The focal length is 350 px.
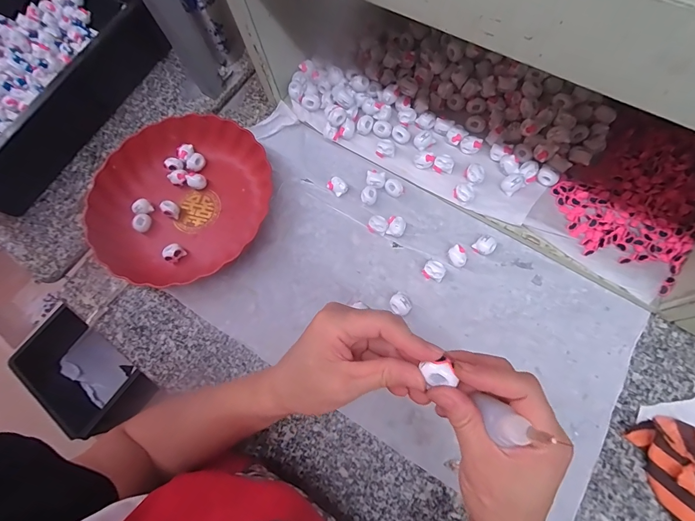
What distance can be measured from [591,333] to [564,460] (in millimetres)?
251

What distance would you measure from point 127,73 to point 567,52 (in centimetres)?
61.5

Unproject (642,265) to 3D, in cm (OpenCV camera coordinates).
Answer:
(33.6, 0.6, 39.4)

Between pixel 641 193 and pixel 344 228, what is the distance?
1.185 ft

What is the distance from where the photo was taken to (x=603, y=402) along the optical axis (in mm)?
373

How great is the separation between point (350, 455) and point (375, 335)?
0.231 m

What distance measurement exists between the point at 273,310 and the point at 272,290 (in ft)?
0.086

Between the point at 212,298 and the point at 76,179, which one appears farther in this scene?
the point at 76,179

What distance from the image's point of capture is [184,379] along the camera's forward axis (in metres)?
0.425

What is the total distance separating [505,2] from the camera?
0.219m

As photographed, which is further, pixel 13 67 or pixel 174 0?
pixel 13 67

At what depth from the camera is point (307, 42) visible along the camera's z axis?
0.502 m

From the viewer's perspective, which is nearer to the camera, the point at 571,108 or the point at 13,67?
the point at 571,108

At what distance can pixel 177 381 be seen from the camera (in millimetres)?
425

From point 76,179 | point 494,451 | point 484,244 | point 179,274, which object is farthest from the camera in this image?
point 76,179

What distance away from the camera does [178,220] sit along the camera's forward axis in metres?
0.491

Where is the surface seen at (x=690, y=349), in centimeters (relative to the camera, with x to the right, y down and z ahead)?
(38.0, 9.9, 38.4)

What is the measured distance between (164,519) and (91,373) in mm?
1316

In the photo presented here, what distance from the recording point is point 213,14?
49.9 centimetres

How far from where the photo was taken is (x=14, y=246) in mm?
506

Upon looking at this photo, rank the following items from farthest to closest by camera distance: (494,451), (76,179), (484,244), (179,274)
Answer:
1. (76,179)
2. (179,274)
3. (484,244)
4. (494,451)

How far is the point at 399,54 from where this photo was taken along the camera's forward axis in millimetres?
476

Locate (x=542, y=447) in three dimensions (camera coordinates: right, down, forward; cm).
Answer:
(11.1, 10.7, 19.8)
